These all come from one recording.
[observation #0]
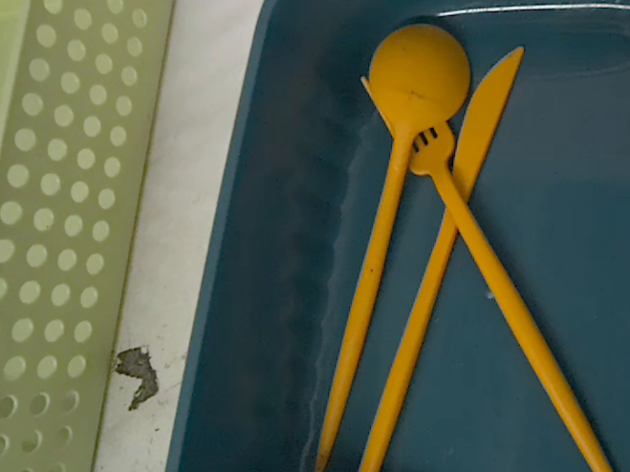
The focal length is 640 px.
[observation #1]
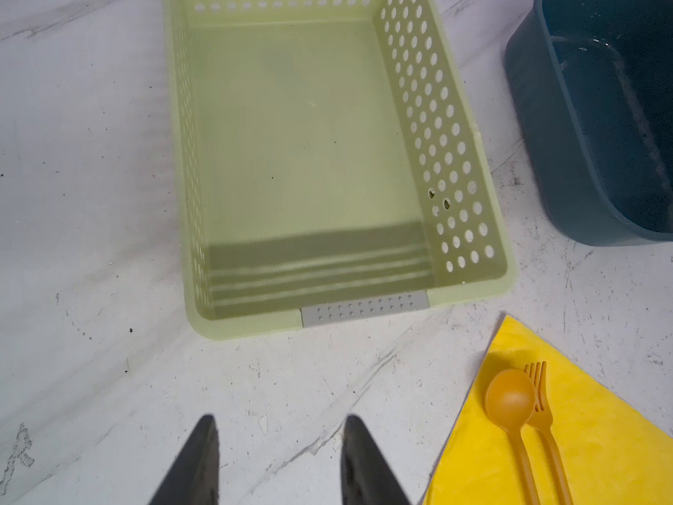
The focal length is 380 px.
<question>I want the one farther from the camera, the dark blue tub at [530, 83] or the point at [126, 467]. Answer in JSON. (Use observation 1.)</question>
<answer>{"estimate": "dark blue tub at [530, 83]"}</answer>
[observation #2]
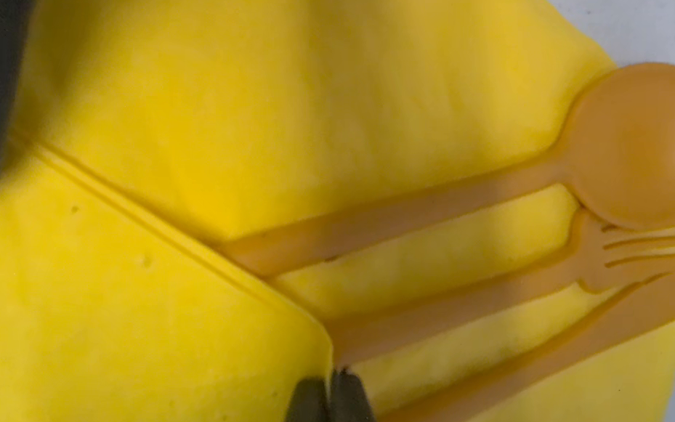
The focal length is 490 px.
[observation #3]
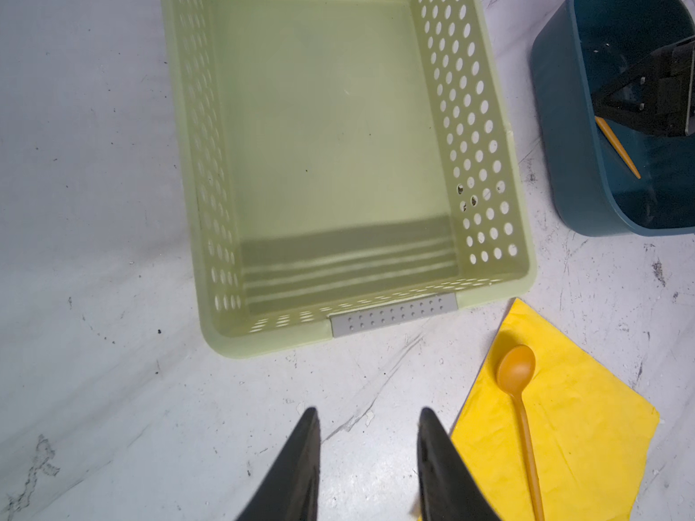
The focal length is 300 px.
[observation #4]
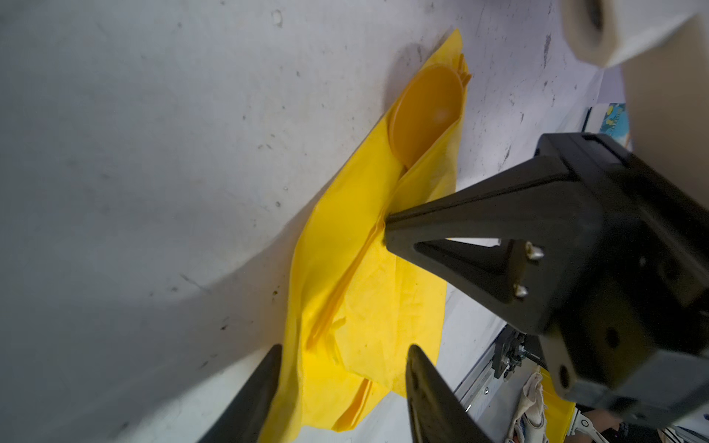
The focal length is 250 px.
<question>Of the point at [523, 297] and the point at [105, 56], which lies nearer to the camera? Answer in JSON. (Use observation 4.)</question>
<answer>{"estimate": "point at [105, 56]"}</answer>
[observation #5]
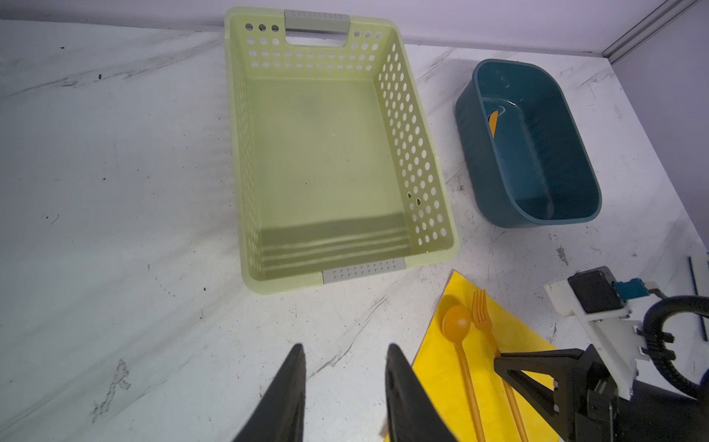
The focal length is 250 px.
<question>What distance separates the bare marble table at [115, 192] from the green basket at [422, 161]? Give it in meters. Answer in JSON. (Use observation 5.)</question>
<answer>{"estimate_m": 0.347}</answer>
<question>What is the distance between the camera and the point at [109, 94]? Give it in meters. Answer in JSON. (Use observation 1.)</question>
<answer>{"estimate_m": 0.304}</answer>
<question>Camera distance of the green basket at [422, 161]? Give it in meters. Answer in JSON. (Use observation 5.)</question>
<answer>{"estimate_m": 0.297}</answer>
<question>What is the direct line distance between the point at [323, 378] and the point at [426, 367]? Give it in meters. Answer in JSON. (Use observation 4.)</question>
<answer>{"estimate_m": 0.067}</answer>
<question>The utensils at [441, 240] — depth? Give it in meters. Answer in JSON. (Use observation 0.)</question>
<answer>{"estimate_m": 0.247}</answer>
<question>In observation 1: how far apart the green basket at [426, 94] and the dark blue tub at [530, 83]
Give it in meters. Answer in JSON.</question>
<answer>{"estimate_m": 0.118}</answer>
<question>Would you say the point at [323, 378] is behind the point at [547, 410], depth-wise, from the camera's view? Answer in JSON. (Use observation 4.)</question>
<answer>{"estimate": false}</answer>
